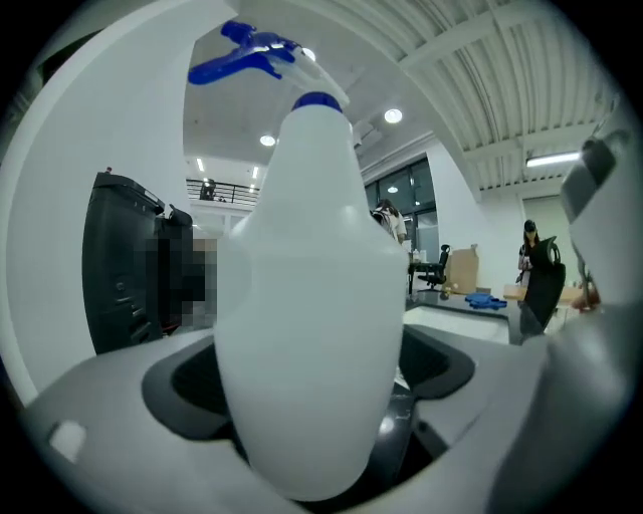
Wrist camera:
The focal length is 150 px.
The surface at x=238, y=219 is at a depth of 4.9 m.
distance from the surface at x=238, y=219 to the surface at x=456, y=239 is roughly 6.8 m
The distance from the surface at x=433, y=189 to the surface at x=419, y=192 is 0.5 m.
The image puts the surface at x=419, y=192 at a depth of 4.4 m.
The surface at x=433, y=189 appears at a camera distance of 3.9 m.
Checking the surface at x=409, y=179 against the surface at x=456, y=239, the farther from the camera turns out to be the surface at x=409, y=179.
